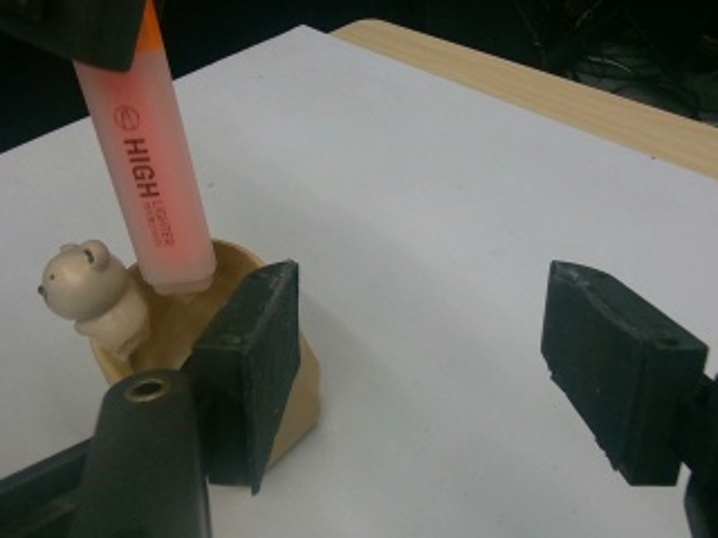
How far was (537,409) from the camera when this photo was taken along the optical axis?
214 mm

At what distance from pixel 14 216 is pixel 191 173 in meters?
0.277

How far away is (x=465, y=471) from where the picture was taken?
0.200 meters

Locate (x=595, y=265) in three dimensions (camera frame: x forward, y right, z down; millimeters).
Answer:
(265, 131, -2)

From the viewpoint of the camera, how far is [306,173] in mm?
356

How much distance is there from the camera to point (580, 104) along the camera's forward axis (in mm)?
412

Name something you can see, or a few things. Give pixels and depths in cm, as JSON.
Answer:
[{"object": "pink highlighter", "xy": [151, 182], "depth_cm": 15.5}]

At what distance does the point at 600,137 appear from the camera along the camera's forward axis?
0.344 metres

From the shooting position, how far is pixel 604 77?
1.562 m

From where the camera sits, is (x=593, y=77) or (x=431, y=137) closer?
(x=431, y=137)

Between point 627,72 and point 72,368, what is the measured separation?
180.4 centimetres

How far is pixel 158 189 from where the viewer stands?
0.514 feet

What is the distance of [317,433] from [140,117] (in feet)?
0.483

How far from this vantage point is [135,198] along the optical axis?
0.516 feet

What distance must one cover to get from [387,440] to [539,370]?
79 mm

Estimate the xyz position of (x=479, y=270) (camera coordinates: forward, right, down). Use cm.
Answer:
(27.3, 6.8, 0.1)

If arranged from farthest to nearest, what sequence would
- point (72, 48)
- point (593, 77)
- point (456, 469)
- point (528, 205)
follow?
point (593, 77) → point (528, 205) → point (456, 469) → point (72, 48)

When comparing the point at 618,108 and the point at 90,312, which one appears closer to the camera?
the point at 90,312
